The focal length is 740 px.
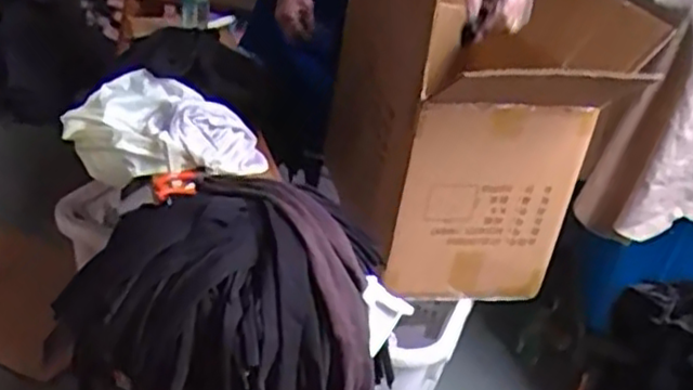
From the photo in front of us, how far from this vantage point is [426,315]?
1.506 m

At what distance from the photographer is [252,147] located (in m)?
1.048

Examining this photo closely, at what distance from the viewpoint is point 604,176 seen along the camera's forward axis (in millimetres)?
1222

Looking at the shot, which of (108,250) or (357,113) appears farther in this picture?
(357,113)

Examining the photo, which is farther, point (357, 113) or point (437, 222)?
point (357, 113)

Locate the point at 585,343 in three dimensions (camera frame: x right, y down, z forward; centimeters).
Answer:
(46.7, 29.1, 144.6)

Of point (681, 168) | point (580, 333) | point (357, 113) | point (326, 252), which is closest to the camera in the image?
point (326, 252)

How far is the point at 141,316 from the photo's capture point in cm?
73.2

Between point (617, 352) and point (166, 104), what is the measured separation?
0.920 metres

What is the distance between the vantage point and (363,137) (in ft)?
4.042

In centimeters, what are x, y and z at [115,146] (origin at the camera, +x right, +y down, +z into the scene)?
(-31.0, -6.5, 98.9)

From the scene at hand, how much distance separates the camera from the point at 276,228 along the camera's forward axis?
74.5cm

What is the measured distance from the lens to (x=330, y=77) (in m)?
1.398

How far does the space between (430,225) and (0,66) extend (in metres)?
1.687

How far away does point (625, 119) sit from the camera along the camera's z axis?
3.770 feet

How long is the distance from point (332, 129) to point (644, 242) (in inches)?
22.76

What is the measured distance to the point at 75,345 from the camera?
0.754 m

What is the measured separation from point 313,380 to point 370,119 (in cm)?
54.2

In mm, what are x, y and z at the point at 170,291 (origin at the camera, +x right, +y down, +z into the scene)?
(-173, 95, 727)

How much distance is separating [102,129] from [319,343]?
47.2 cm

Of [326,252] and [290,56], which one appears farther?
[290,56]

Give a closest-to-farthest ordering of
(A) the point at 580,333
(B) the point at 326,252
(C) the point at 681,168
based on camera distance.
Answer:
(B) the point at 326,252 < (C) the point at 681,168 < (A) the point at 580,333

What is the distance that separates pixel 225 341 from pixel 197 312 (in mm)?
40
